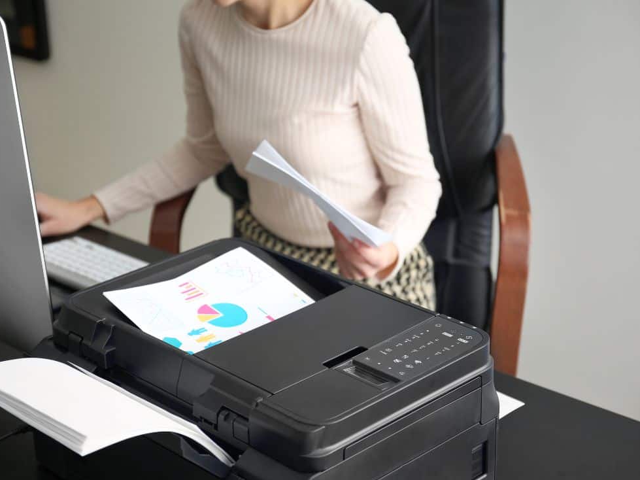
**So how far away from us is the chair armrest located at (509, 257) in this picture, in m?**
1.913m

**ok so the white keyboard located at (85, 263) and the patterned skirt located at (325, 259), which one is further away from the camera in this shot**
The patterned skirt

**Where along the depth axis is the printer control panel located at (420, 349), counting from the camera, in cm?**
126.5cm

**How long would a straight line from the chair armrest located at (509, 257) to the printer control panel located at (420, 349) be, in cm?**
67.9cm

